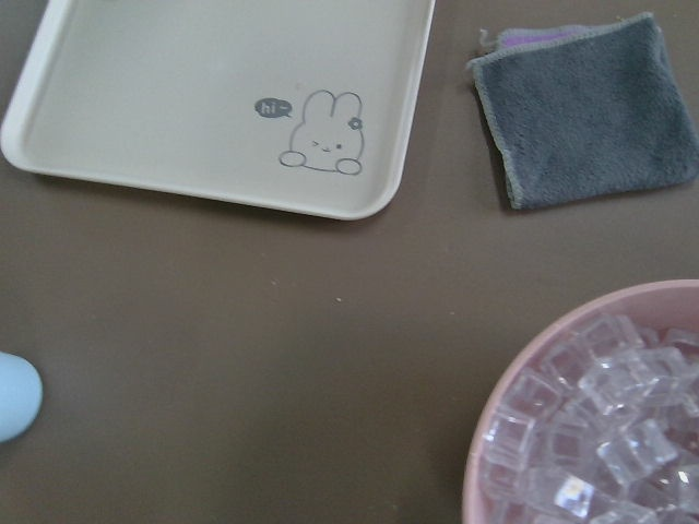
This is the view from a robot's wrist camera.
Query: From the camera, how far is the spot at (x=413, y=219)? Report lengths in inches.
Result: ~13.5 inches
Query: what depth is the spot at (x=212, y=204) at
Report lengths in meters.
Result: ~0.360 meters
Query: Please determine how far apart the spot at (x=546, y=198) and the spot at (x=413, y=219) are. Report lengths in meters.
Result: ~0.087 meters
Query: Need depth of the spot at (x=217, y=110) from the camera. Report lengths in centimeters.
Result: ~37.4 centimeters
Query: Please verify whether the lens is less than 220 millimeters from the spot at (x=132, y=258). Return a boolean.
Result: false
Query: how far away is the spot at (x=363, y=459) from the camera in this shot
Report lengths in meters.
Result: ~0.314 meters
